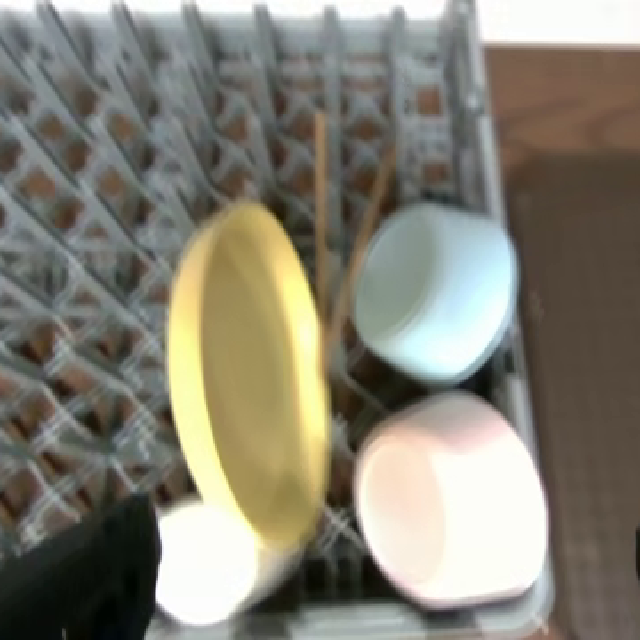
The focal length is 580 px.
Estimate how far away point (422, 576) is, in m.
0.299
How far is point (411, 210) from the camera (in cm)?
36.4
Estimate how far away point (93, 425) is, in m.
0.397
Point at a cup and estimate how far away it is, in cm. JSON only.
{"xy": [450, 498], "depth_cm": 28.7}
